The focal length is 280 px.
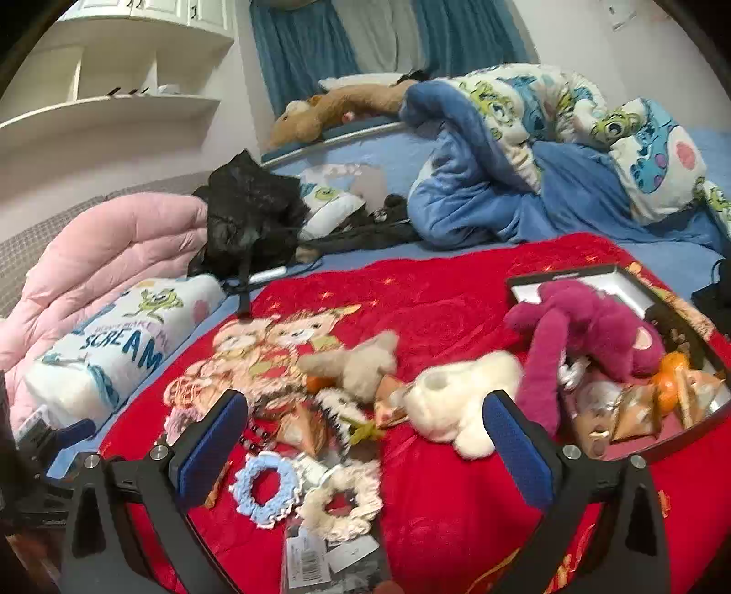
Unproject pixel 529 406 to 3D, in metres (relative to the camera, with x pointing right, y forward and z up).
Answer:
(0.123, 0.173, -0.072)

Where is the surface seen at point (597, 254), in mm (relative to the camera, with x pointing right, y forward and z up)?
(493, 433, 117)

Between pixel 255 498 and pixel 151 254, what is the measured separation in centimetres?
99.1

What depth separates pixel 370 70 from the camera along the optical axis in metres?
1.365

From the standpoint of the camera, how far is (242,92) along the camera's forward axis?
1.114 metres

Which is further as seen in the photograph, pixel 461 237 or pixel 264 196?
pixel 264 196

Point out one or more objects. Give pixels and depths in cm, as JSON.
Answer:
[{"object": "black tray", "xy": [579, 273], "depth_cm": 33.9}, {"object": "beige plush", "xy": [361, 361], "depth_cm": 26.0}, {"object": "white plush", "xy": [462, 395], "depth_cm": 20.2}, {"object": "magenta plush", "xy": [590, 329], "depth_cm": 18.3}]

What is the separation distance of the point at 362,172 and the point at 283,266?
607mm

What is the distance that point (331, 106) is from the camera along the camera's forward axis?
104.6 cm

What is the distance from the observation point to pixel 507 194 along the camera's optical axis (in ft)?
2.236

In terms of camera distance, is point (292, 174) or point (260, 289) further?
point (292, 174)

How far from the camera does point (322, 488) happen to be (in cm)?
17.3

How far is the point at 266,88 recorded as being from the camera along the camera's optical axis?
1236 mm

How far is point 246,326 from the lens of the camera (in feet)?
1.767

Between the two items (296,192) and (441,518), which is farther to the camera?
(296,192)

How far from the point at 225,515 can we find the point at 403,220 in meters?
0.986

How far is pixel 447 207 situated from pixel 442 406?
638 mm

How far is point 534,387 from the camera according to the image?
0.176 meters
